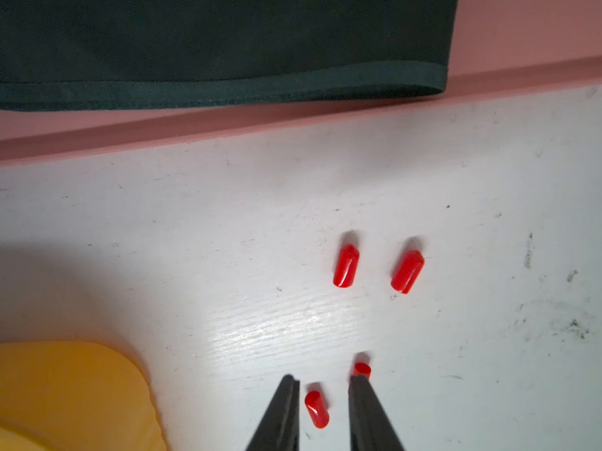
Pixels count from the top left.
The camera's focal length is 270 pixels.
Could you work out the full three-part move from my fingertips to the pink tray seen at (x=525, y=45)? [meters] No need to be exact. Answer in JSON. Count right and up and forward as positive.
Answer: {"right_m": 0.09, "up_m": 0.11, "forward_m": 0.09}
